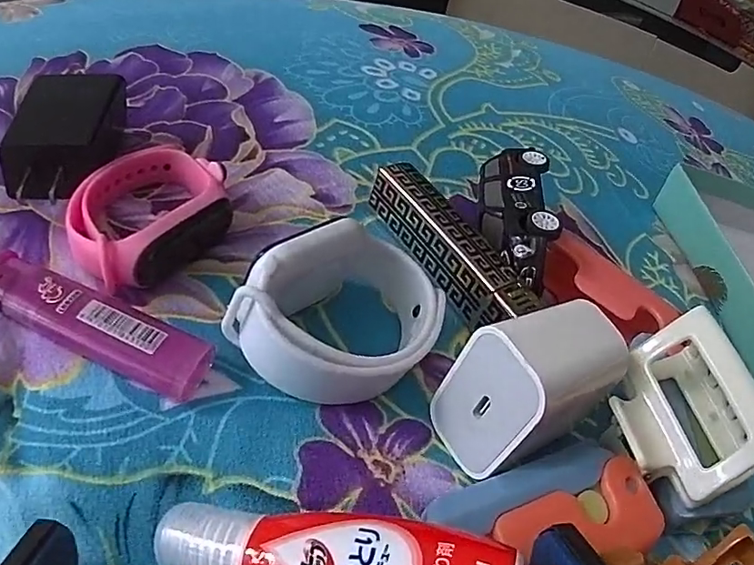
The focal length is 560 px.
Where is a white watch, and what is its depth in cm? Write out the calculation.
Pixel: (301, 269)
Edges: (268, 249), (399, 380)
Span in pixels = sqrt((399 - 268)^2 + (380 - 249)^2) = 185 px
Actual span ≈ 4.7 cm
Depth = focal length * actual span / span in pixels = 560 * 4.7 / 185 = 14.2 cm
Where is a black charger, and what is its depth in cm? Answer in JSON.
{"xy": [64, 130], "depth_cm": 17.5}
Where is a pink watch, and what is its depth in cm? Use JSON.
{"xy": [180, 237], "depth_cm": 16.8}
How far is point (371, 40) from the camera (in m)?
0.294
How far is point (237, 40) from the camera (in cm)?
27.7
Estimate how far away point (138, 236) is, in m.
0.157
